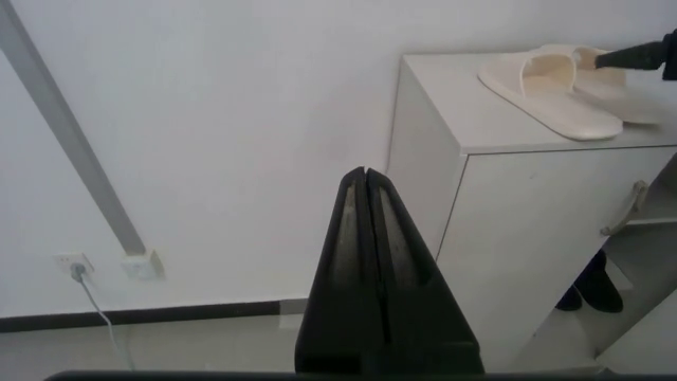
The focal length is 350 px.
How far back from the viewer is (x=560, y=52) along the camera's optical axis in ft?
1.395

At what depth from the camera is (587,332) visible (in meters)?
0.830

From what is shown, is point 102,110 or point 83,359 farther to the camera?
point 83,359

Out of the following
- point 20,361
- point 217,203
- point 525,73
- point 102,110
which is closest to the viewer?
point 525,73

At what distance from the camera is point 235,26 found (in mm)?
504

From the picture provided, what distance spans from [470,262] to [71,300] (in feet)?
3.218

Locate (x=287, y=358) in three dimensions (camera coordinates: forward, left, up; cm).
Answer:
(89.9, 13.0, -42.6)

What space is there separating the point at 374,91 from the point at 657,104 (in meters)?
0.367

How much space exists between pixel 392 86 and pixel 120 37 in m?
0.419

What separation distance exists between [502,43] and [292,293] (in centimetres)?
75.2

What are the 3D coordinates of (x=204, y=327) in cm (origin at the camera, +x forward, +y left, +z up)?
(96.9, 37.1, -37.3)

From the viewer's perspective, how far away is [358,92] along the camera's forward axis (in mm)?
583

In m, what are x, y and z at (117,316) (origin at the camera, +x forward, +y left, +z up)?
(0.942, 0.599, -0.334)

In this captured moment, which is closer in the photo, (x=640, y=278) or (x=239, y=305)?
(x=640, y=278)

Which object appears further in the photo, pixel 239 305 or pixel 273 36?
pixel 239 305

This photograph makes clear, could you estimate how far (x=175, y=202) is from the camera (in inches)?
27.65

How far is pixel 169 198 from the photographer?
0.695m

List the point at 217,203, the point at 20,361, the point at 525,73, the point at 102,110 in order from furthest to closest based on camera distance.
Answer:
the point at 20,361 > the point at 217,203 > the point at 102,110 > the point at 525,73

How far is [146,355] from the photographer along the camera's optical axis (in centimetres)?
92.0

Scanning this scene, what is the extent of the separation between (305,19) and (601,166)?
1.383 ft

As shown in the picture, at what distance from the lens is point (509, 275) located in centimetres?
48.4

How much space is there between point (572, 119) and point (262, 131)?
0.458 m

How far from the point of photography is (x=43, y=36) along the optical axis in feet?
1.626
